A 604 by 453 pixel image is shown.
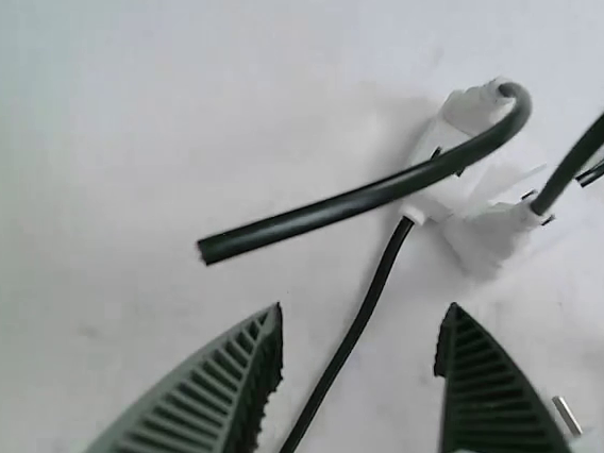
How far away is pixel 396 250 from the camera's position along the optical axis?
0.209m

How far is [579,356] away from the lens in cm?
20.3

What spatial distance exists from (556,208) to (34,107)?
23.7 cm

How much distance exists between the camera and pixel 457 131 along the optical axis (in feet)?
0.666

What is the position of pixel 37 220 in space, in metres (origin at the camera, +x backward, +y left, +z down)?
(-0.214, 0.116, -0.003)

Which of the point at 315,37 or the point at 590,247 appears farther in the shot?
the point at 315,37

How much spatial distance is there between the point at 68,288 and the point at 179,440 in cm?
14.6

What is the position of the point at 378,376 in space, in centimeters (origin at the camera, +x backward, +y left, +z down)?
(-19.9, -3.2, 6.3)

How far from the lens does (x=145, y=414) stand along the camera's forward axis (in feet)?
0.288

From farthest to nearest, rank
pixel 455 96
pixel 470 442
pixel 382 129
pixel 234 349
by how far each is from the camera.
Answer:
pixel 382 129
pixel 455 96
pixel 234 349
pixel 470 442

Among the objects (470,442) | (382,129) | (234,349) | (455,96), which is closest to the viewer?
(470,442)

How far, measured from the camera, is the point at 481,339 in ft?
0.367

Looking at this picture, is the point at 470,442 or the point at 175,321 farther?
the point at 175,321

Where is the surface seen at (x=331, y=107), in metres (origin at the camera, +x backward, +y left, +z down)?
(-0.230, -0.014, -0.057)

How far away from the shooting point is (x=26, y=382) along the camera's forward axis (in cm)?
19.7

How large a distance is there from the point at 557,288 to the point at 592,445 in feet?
0.210

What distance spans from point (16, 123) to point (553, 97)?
0.254 metres

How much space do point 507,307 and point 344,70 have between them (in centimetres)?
13.3

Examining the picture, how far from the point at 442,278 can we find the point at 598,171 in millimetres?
90

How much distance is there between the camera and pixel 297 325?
204mm

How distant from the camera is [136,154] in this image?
222 millimetres

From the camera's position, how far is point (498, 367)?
10.1 centimetres

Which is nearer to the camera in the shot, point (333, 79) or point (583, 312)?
point (583, 312)
